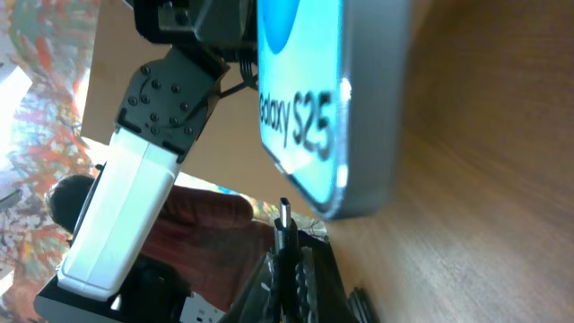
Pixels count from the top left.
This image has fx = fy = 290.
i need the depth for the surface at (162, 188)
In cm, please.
About 25.4 cm
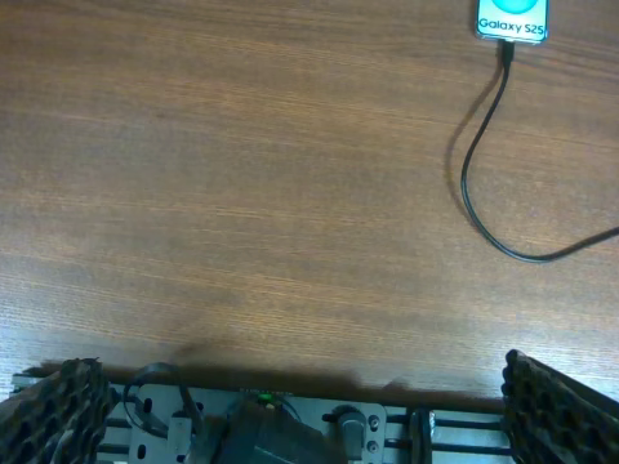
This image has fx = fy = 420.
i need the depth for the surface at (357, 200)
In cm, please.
About 38.2 cm
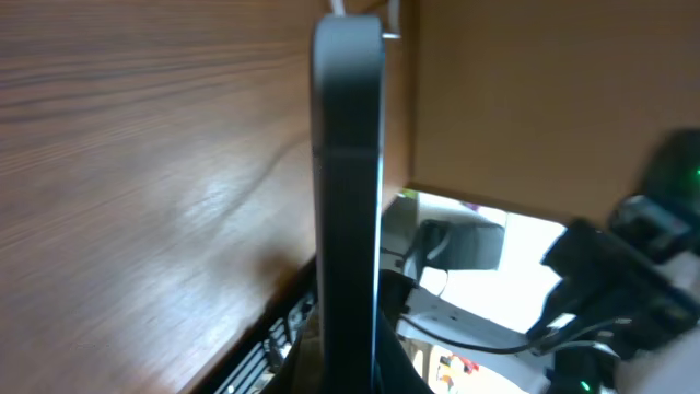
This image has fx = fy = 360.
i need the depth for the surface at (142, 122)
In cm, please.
About 28.9 cm
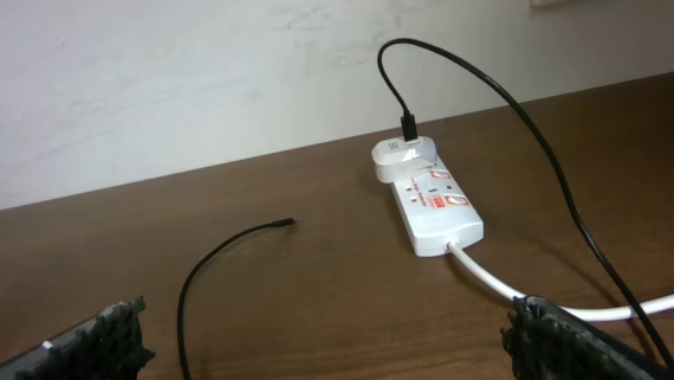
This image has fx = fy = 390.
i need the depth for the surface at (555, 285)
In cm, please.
About 29.6 cm
